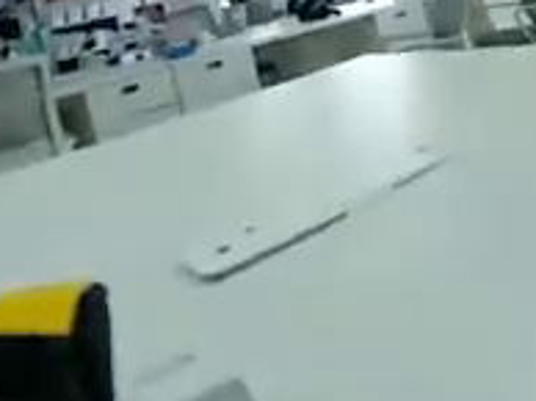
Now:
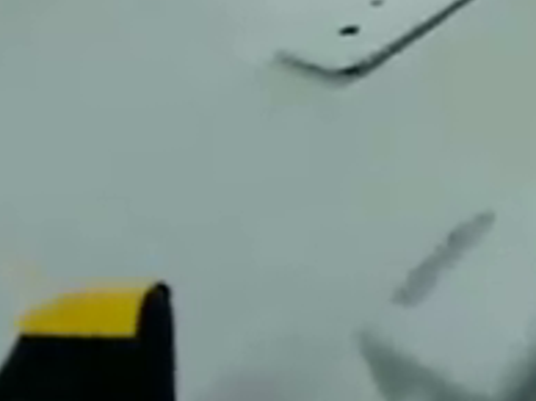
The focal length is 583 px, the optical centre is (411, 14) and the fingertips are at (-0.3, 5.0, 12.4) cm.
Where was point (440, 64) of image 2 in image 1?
[289, 278]
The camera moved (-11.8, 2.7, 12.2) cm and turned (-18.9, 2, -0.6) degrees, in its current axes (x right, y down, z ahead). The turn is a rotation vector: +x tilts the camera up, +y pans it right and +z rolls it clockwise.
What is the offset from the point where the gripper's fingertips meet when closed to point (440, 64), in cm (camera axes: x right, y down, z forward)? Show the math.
Match in image 1: (289, 278)
Lens distortion: too large to triangulate
Depth by eye ≈ 25.8 cm
Right of the camera = (x − centre x) × depth ÷ focal length = (440 − 411) × 25.8 ÷ 583 = 1.3 cm
Down from the camera = (y − centre y) × depth ÷ focal length = (64 − 14) × 25.8 ÷ 583 = 2.2 cm
From the fingertips = (right, down, depth) − fingertips = (1.3, 2.2, 25.8) − (-0.3, 5.0, 12.4) = (1.6, -2.8, 13.4) cm
Would the fingertips close on that exact spot? no
